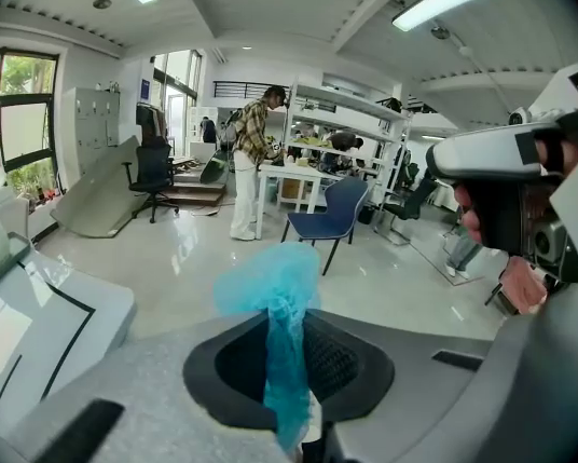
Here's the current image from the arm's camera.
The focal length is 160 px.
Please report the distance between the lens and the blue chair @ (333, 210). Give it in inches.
~53.1in

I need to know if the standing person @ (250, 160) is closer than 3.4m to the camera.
yes

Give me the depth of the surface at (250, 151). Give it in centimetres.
~136.5cm

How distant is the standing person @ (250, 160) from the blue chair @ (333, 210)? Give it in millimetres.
~880mm

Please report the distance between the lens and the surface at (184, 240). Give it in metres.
~1.487m

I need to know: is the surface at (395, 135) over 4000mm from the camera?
no

